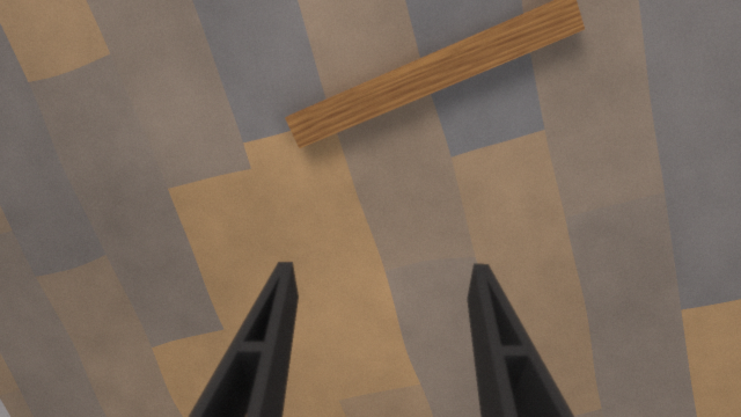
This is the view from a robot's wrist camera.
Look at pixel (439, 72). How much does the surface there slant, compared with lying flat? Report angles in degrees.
0

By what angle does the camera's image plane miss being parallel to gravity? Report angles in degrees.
71

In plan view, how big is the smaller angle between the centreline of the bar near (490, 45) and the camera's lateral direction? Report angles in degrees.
23

